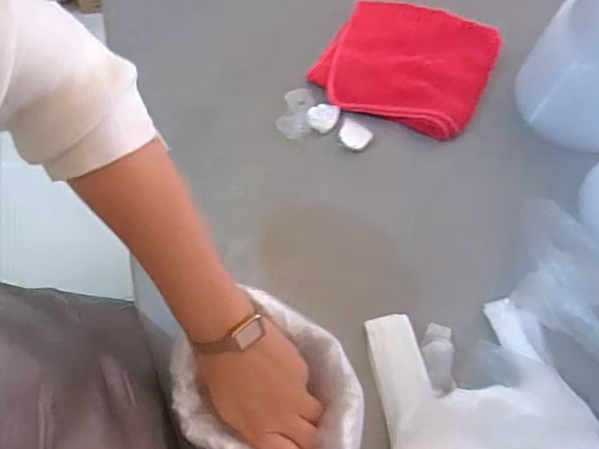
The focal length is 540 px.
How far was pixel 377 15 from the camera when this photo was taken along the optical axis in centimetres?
66.8

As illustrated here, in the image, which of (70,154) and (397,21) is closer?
(70,154)

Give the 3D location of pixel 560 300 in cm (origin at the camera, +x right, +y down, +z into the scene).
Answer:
(23.0, 6.8, 49.5)

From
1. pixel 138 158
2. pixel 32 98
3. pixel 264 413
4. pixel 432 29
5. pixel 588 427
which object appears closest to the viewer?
pixel 32 98

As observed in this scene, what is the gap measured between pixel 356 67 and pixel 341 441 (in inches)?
16.39

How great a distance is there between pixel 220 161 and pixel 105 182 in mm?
267

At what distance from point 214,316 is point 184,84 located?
1.052ft

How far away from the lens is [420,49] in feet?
2.092

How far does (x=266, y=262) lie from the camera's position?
21.93 inches

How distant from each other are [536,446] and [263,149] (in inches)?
15.28

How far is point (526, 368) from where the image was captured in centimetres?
48.5

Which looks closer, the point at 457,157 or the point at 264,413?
the point at 264,413

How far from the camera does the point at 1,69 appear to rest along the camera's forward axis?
26.0 cm

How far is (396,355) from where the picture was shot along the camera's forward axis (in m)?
0.493

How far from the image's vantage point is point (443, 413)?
46.9 cm

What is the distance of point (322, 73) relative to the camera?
24.96 inches

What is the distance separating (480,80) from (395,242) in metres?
0.205

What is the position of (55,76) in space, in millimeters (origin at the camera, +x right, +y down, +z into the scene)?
(-134, -81, 293)

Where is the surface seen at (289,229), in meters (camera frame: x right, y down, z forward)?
(-0.012, 0.006, 0.574)

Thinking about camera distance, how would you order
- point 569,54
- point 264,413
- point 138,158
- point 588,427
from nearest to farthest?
1. point 138,158
2. point 264,413
3. point 588,427
4. point 569,54

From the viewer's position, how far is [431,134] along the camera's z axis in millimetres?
619

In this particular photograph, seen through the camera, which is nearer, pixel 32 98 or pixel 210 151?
pixel 32 98

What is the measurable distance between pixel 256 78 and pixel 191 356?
33.8 centimetres
